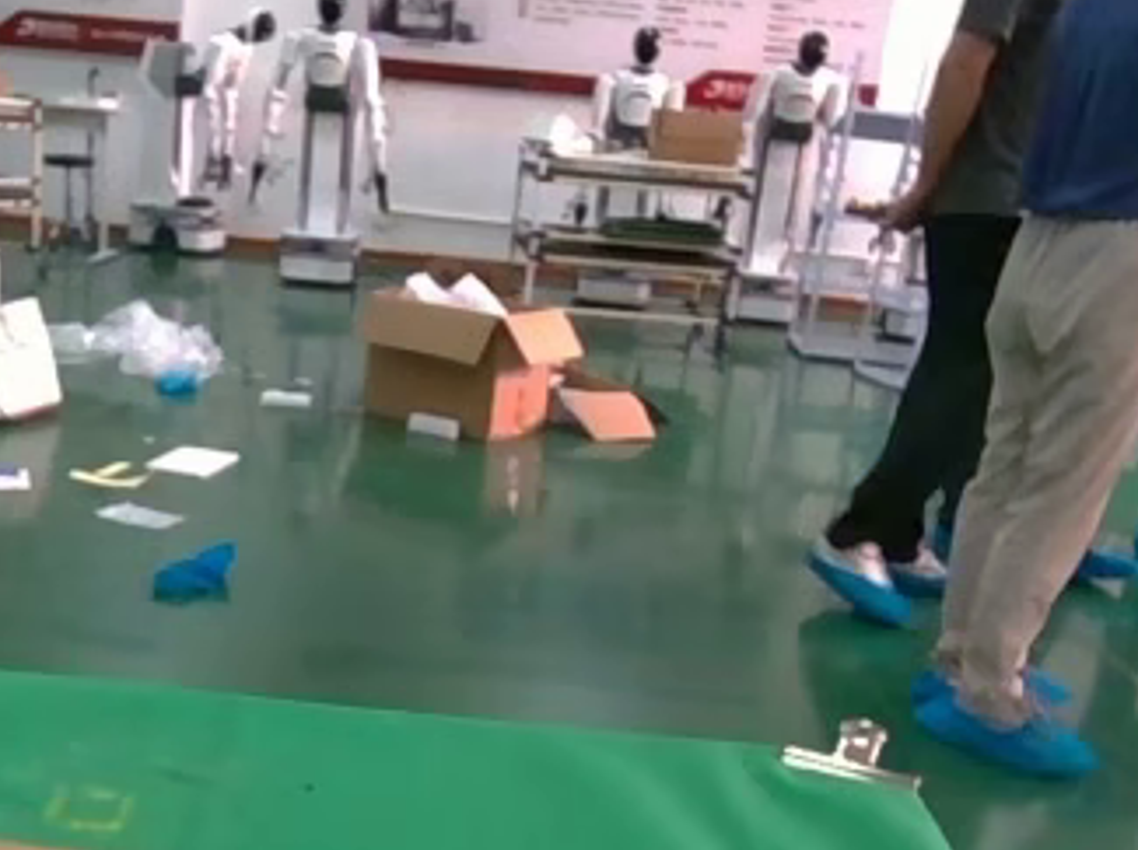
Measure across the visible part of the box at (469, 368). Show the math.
True size: about 59.4 cm
Endpoints: (371, 357), (551, 378)
Size in pixels = sqrt((551 - 371)^2 + (378 - 357)^2) = 181 px
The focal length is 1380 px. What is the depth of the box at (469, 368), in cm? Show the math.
Depth = focal length * true size / size in pixels = 1380 * 59.4 / 181 = 452.9 cm
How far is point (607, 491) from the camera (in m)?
4.061
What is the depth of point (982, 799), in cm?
238.1
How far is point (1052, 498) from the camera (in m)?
2.318
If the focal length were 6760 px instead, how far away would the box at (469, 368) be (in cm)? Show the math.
Depth = focal length * true size / size in pixels = 6760 * 59.4 / 181 = 2218.5 cm
